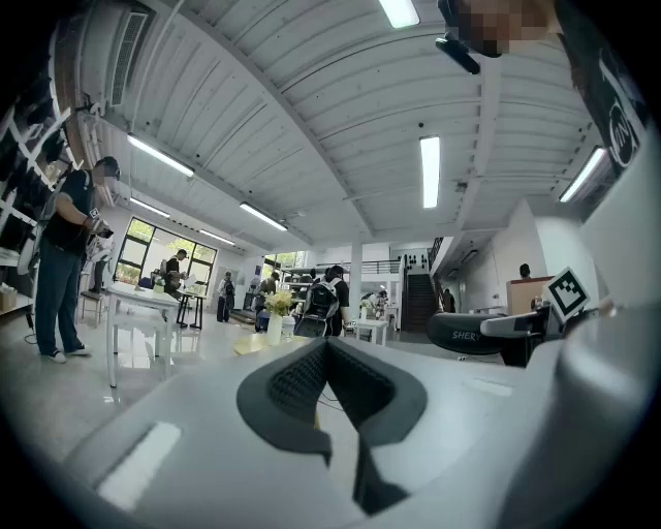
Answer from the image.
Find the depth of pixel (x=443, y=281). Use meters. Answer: 5.17 m.
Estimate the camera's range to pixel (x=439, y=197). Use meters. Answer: 2.46 m.
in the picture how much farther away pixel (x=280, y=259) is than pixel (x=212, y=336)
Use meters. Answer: 2.82 m.
